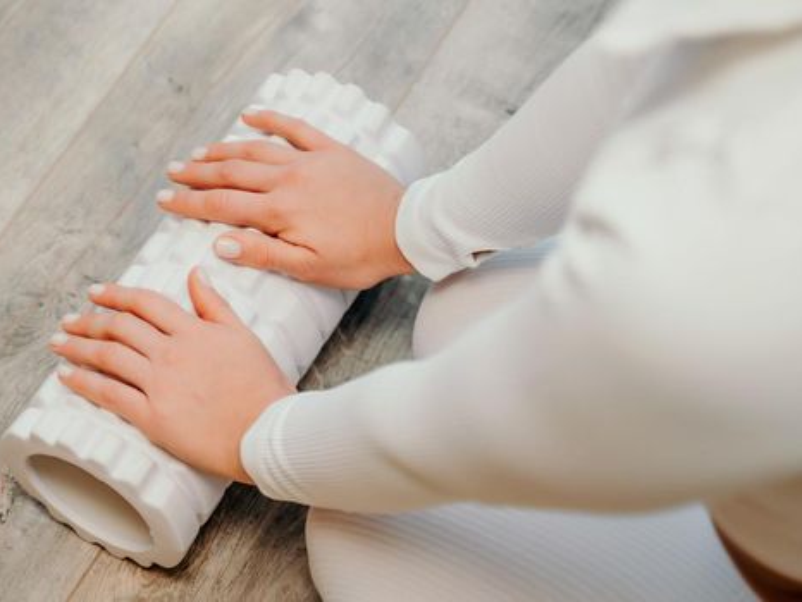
the white foam roller z distance from camera: 37.0 inches
the spot at pixel column 131, row 444 distance from lens: 34.8 inches
dist the spot at pixel column 234, row 413 to the white foam roller at column 274, row 310: 3.7 inches
camera depth of the spot at pixel column 200, row 372: 34.8 inches
the spot at pixel column 446, row 257 distance from viewpoint: 35.7 inches
estimated depth of the spot at pixel column 234, row 413: 34.2 inches
the spot at pixel column 446, row 257 to the spot at pixel column 131, row 444 straight line: 8.2 inches
